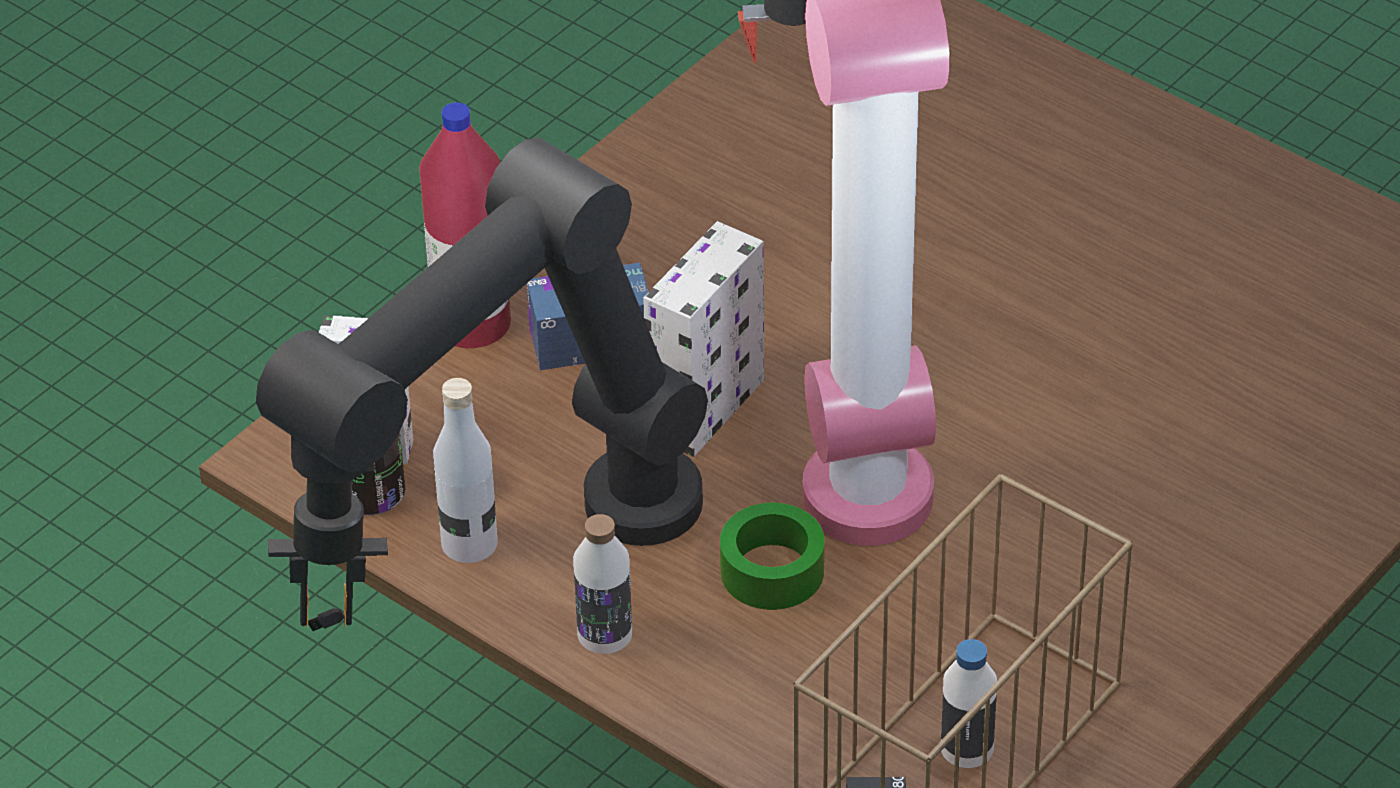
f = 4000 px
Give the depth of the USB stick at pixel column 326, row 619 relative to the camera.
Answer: Looks like 3.92 m.
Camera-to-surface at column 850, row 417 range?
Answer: Approximately 4.14 m.
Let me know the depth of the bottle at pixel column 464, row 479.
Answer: It's 4.15 m away.
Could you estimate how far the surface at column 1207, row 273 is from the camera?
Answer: Around 4.54 m.
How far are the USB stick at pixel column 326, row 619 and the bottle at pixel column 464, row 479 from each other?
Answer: That's roughly 0.30 m.
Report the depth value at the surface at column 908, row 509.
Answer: That's 4.24 m.
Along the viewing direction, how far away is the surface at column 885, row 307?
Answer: Estimated at 4.04 m.
